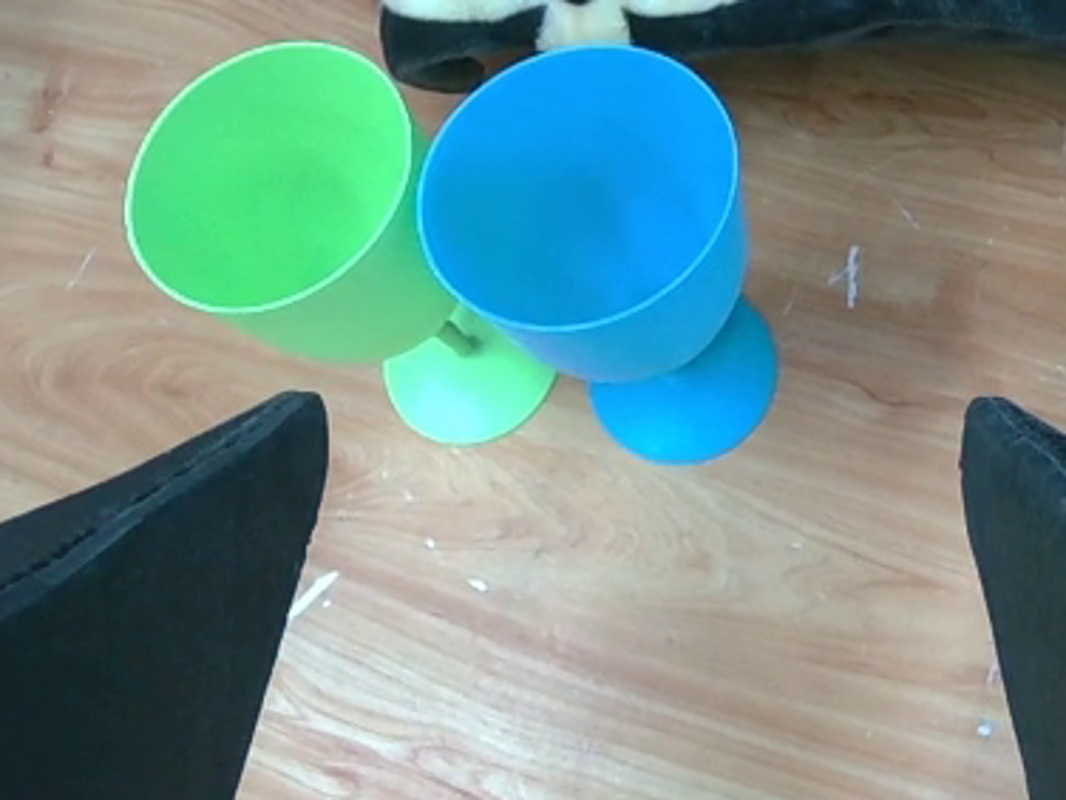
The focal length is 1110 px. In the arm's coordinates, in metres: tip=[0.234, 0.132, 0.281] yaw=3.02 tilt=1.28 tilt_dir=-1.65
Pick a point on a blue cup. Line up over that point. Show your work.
Blue cup: pixel (585, 188)
Where the gripper would land: (791, 632)
Error right in the image ≈ -0.051 m
Error up in the image ≈ 0.123 m
Image right, in the arm's axes = (cos(yaw), sin(yaw)) = (cos(3.02), sin(3.02)) = (-0.993, 0.121)
Image up, in the arm's axes = (-sin(yaw), cos(yaw)) = (-0.121, -0.993)
Move = error right * image right + error up * image up = -0.051 * (-0.993, 0.121) + 0.123 * (-0.121, -0.993) = (0.036, -0.128) m
New position = tip + move = (0.234, 0.132) + (0.036, -0.128) = (0.270, 0.004) m
Length of the move = sqrt(0.036^2 + (-0.128)^2) = 0.133 m
Lined up to begin with (within 0.02 m)? 0.133 >= 0.02, so no
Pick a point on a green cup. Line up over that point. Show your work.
Green cup: pixel (276, 177)
Where the gripper would land: (791, 632)
Error right in the image ≈ -0.149 m
Error up in the image ≈ 0.129 m
Image right, in the arm's axes = (cos(yaw), sin(yaw)) = (cos(3.02), sin(3.02)) = (-0.993, 0.121)
Image up, in the arm's axes = (-sin(yaw), cos(yaw)) = (-0.121, -0.993)
Move = error right * image right + error up * image up = -0.149 * (-0.993, 0.121) + 0.129 * (-0.121, -0.993) = (0.132, -0.146) m
New position = tip + move = (0.234, 0.132) + (0.132, -0.146) = (0.366, -0.014) m
Length of the move = sqrt(0.132^2 + (-0.146)^2) = 0.197 m
Lined up to begin with (within 0.02 m)? 0.197 >= 0.02, so no
